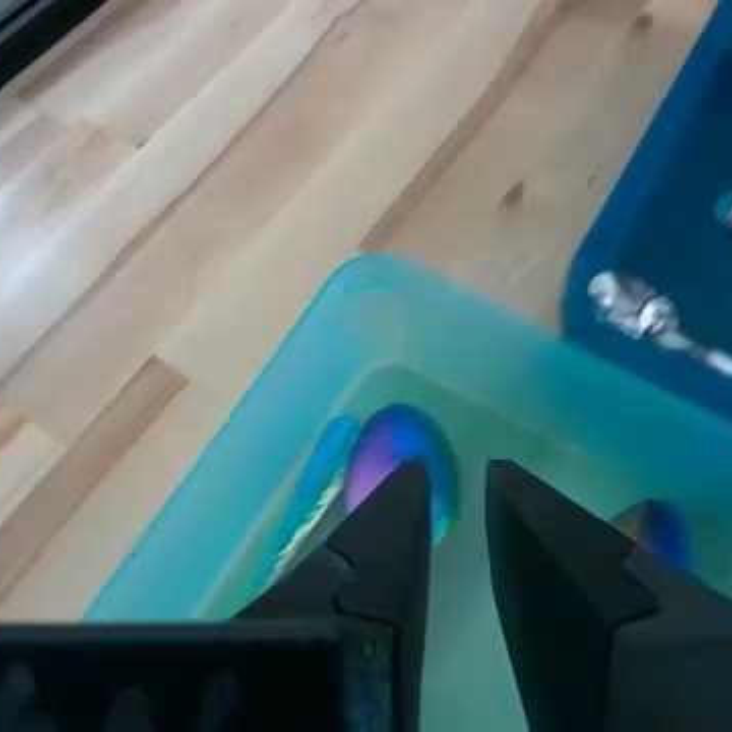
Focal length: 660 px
Wrist camera up/down from the gripper axis toward the teal tray located at (230, 531):
down
the teal tray located at (230, 531) axial distance ahead of gripper (mm):
124
the teal tray located at (230, 531) lateral side relative to the gripper:
left
